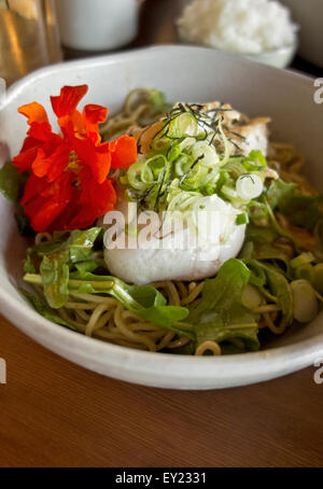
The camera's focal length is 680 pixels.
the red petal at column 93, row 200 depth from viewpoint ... 33.6cm
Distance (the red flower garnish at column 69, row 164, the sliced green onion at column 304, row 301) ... 13.6cm
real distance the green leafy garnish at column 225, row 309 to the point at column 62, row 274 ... 8.0cm
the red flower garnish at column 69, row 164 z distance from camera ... 34.0cm
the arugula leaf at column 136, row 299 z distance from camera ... 33.0cm
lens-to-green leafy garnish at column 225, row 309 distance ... 32.9cm
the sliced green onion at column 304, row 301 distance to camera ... 34.1cm
